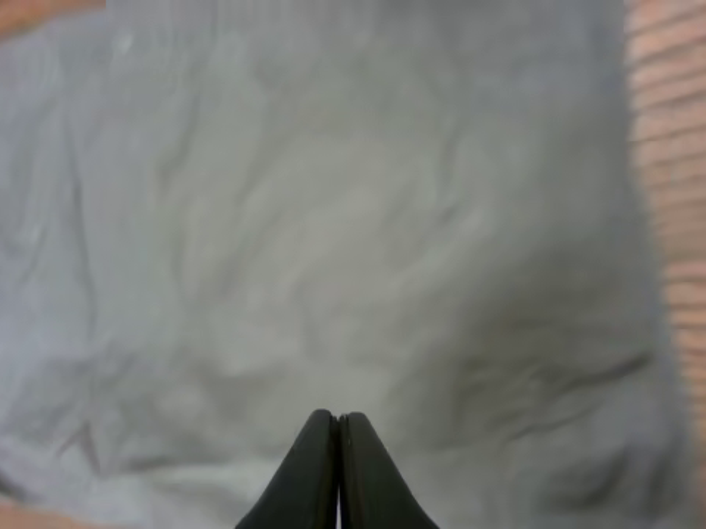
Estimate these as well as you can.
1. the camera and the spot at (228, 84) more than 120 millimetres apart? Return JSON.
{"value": true}
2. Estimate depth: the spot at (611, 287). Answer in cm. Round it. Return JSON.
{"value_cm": 19}
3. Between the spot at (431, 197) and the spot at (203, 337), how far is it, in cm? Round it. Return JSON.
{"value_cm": 14}
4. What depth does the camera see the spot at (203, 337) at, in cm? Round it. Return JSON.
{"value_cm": 26}
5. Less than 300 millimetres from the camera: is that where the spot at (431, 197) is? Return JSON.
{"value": true}
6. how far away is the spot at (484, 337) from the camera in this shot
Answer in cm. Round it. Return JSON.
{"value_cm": 21}
